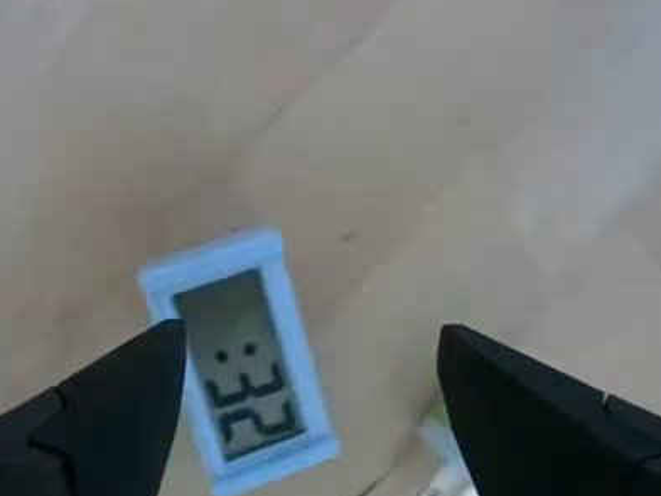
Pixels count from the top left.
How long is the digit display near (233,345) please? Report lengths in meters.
My estimate is 0.046 m.
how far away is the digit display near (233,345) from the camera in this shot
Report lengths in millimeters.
Around 139 mm.
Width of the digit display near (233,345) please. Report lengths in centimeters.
My estimate is 2.3 cm.
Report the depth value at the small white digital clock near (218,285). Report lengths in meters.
Roughly 0.136 m.
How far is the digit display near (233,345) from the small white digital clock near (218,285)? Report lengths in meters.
The distance is about 0.016 m.
